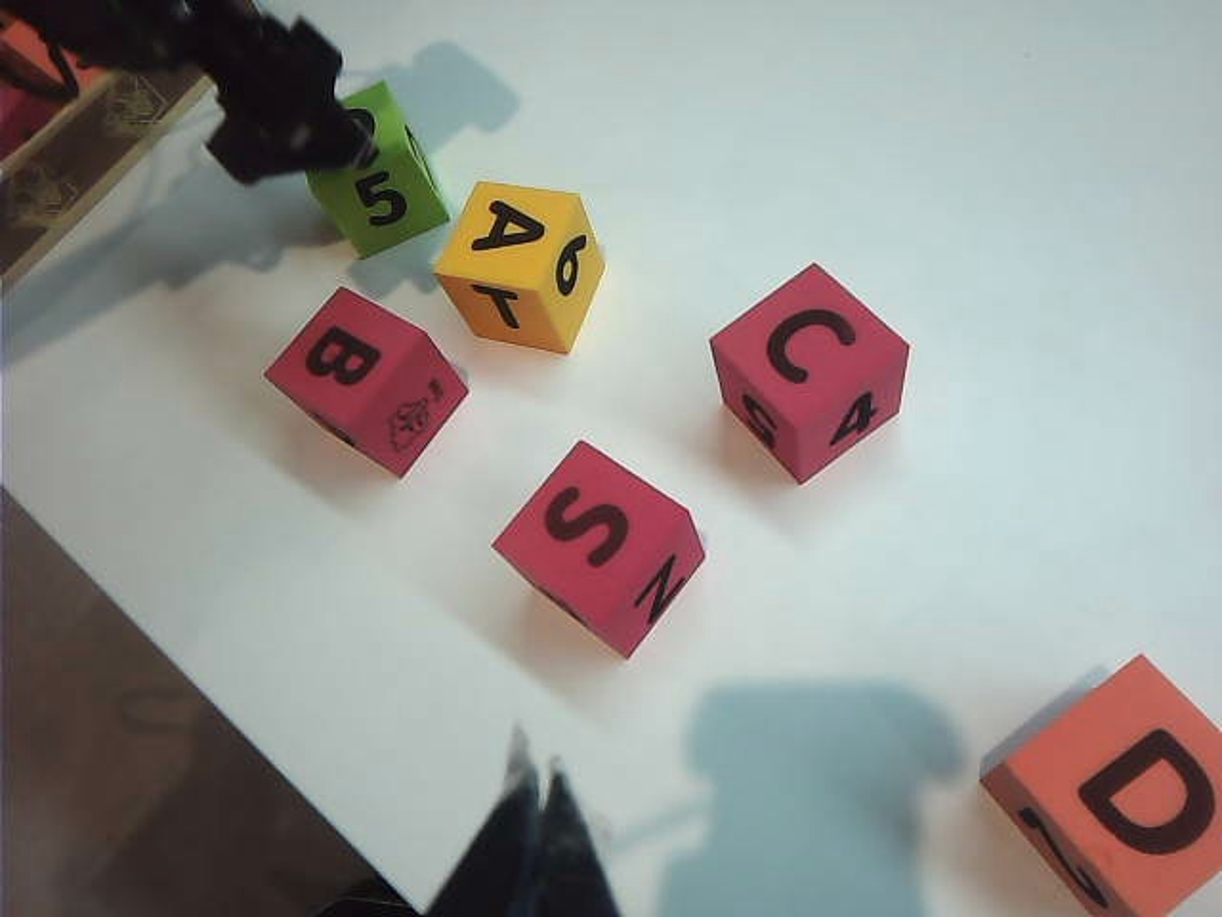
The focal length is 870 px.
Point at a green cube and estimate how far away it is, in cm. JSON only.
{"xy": [384, 201], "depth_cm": 42.2}
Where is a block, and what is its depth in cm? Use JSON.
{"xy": [808, 362], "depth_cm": 31.0}
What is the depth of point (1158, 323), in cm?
34.2
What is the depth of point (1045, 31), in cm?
41.5
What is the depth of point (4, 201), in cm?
47.2
